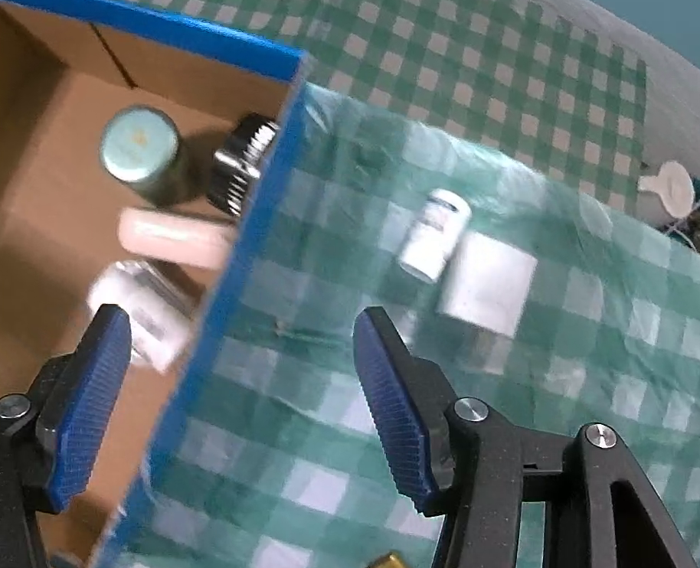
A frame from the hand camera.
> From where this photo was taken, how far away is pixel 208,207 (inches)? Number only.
10.8
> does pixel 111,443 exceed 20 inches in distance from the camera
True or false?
False
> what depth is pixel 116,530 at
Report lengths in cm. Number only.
17.0
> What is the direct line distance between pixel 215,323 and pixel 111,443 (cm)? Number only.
12.9
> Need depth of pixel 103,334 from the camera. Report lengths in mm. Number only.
96
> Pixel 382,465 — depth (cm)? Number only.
28.0
